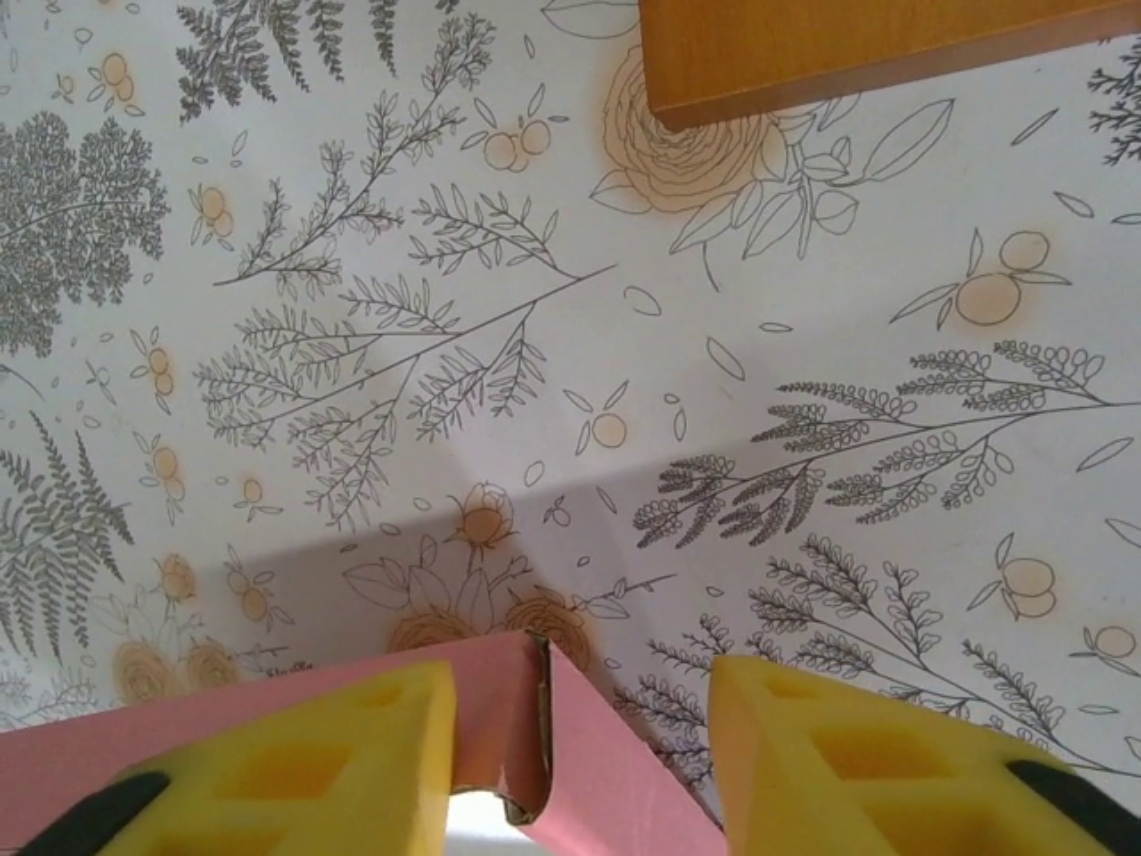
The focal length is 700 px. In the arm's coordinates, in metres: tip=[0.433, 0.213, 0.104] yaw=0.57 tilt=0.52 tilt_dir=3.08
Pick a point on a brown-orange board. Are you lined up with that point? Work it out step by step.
Brown-orange board: pixel (722, 57)
Spot straight below the gripper: (730, 524)
Gap right in the picture ≈ 0.002 m
Gap up in the picture ≈ 0.102 m
Picture right, in the arm's axes = (cos(yaw), sin(yaw)) = (cos(0.57), sin(0.57)) = (0.842, 0.540)
Picture up, in the arm's axes = (-sin(yaw), cos(yaw)) = (-0.540, 0.842)
Move = gap right × picture right + gap up × picture up = 0.002 × (0.842, 0.540) + 0.102 × (-0.540, 0.842) = (-0.053, 0.087) m
New position = tip + move = (0.433, 0.213) + (-0.053, 0.087) = (0.380, 0.300) m
Distance to move = √((-0.053)² + 0.087²) = 0.102 m
Lined up (within 0.02 m)? 0.102 ≥ 0.02, so no
